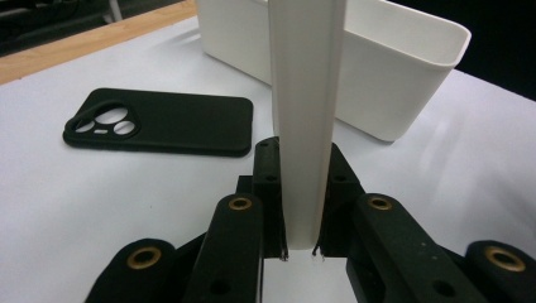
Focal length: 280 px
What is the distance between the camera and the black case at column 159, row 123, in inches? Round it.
Approx. 10 in
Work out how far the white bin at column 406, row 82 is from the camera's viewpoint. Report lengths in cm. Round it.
Approx. 23 cm
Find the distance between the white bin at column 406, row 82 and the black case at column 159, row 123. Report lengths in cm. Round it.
Approx. 22 cm
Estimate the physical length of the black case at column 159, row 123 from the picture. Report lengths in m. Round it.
Approx. 0.16 m
